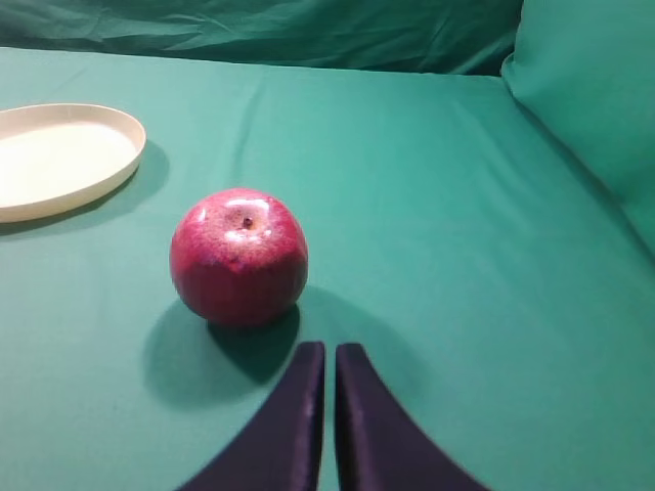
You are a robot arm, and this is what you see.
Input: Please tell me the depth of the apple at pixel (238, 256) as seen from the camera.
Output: Approximately 26.4cm.
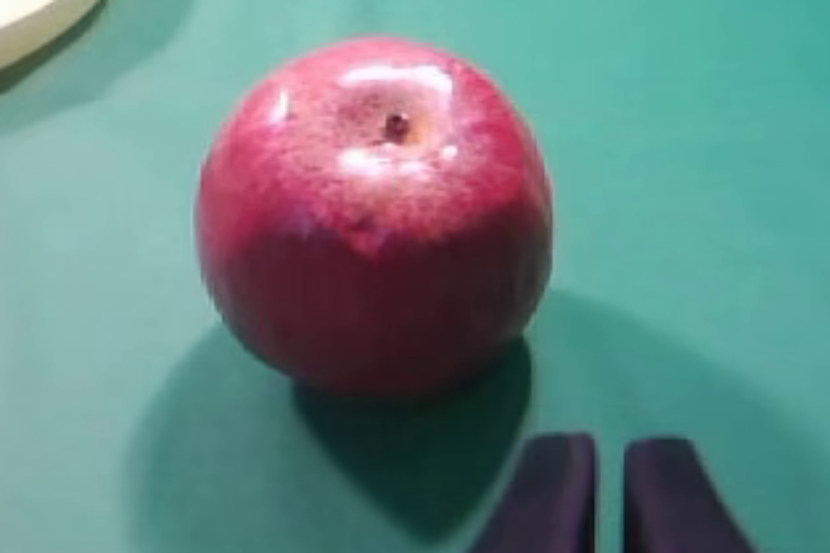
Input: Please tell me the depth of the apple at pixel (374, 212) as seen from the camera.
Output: Approximately 26.4cm.
